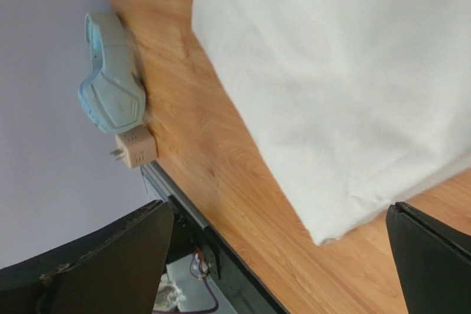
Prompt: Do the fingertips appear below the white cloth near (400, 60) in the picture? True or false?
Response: True.

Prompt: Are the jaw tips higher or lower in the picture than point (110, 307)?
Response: Higher.

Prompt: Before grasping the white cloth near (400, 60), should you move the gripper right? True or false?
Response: True.

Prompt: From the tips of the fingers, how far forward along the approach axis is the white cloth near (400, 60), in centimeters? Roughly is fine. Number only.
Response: 7

